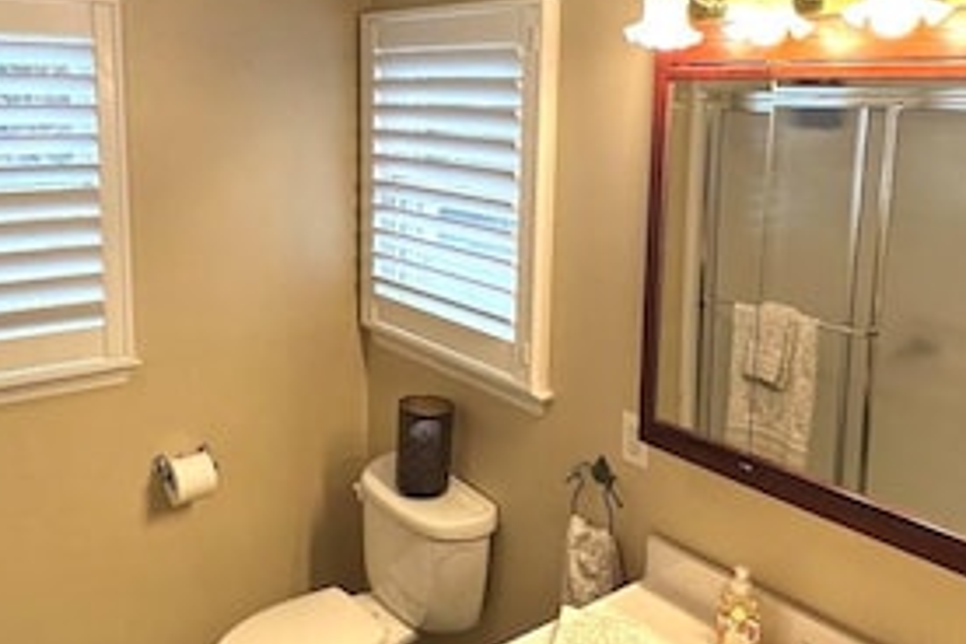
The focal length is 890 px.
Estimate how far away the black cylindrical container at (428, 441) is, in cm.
243.9
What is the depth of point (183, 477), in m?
2.51
